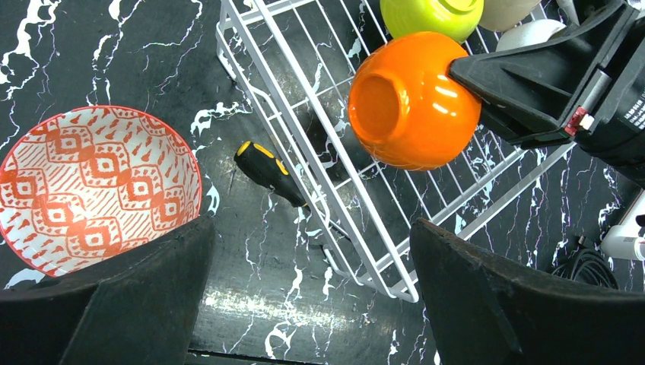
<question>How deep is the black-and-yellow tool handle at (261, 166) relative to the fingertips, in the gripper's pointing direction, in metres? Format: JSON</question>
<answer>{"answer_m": 0.128}</answer>
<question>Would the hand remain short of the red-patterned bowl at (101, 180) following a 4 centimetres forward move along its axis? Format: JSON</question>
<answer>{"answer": true}</answer>
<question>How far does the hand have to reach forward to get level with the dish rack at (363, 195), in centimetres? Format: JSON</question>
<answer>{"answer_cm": 4.7}</answer>
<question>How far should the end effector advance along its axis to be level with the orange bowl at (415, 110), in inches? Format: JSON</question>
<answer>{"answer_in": 4.3}</answer>
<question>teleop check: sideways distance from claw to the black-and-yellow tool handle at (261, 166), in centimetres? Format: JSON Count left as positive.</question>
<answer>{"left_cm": 4.9}</answer>
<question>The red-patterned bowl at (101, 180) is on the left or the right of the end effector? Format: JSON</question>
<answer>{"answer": "left"}</answer>
